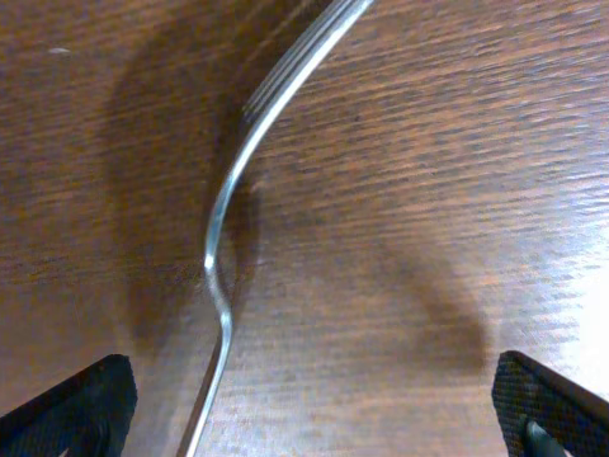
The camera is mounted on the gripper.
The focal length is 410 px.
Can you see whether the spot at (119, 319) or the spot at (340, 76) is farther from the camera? The spot at (119, 319).
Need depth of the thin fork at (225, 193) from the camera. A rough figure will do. 0.09 m.
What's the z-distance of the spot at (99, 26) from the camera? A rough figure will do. 0.08 m.
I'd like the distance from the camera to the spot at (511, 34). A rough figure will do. 0.08 m.
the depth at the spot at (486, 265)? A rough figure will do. 0.09 m.
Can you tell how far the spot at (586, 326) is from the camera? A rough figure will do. 0.10 m.
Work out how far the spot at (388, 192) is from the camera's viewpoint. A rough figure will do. 0.09 m.
